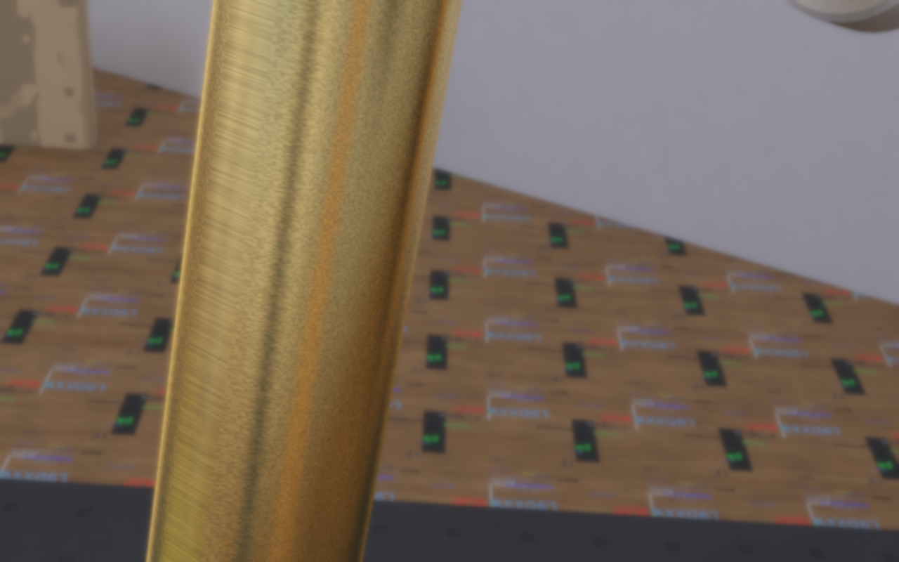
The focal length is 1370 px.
(1) Does the surface at 293,468 fall at a range of less than 0.1 m from the camera? (Y/N)
Solution: N.
(2) Compute the depth of the surface at 387,226 in camera coordinates. (in meters) Use a full sentence.
Solution: The distance between the lens and the surface at 387,226 is 0.26 m.
(3) The surface at 271,367 or the surface at 532,131, which one's closer? Use a full sentence.
Solution: In the depth comparison of the surface at 532,131 and the surface at 271,367, the closer one is the surface at 271,367.
